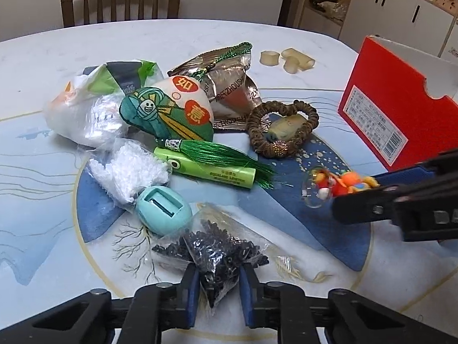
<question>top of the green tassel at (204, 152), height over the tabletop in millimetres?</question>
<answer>It reaches 23 mm.</answer>
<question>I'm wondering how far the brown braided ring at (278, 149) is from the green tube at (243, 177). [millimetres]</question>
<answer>Close to 56 mm.</answer>
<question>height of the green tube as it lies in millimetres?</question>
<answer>I'd say 17 mm.</answer>
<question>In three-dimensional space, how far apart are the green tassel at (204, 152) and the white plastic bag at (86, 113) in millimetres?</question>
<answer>Looks like 104 mm.</answer>
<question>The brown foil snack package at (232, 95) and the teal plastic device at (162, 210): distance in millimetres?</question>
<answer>About 143 mm apart.</answer>
